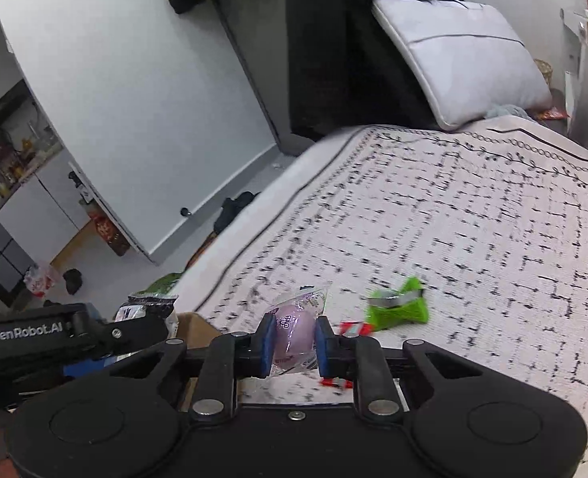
Input: How far away from the viewer does the purple pouch sit?
Output: 125 mm
Input: From the camera's point of view, how much farther is the spot at (402, 134) than the bedspread at (468, 209)?
Output: 148 mm
